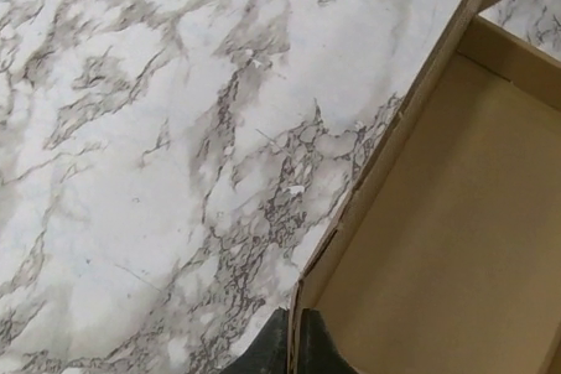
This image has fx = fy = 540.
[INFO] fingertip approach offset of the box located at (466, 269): 10.1cm
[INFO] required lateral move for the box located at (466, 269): right
